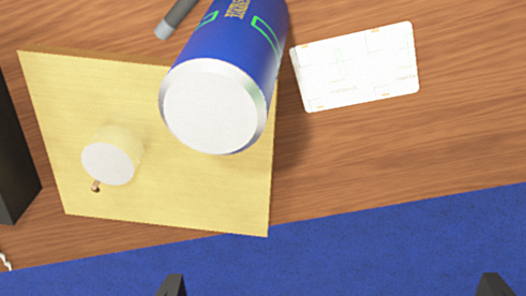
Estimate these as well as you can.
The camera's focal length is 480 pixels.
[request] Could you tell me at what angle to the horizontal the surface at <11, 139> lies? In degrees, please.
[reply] 90
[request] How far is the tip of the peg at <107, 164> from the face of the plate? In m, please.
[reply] 0.025
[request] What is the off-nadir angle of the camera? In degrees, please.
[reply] 36
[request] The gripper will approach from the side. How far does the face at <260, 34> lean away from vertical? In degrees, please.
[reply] 0
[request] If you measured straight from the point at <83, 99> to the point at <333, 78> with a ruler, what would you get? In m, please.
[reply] 0.193
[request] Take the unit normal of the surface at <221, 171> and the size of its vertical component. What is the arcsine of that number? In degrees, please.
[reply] 90
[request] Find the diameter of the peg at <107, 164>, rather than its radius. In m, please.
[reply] 0.041
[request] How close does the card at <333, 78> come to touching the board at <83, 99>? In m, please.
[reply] 0.011
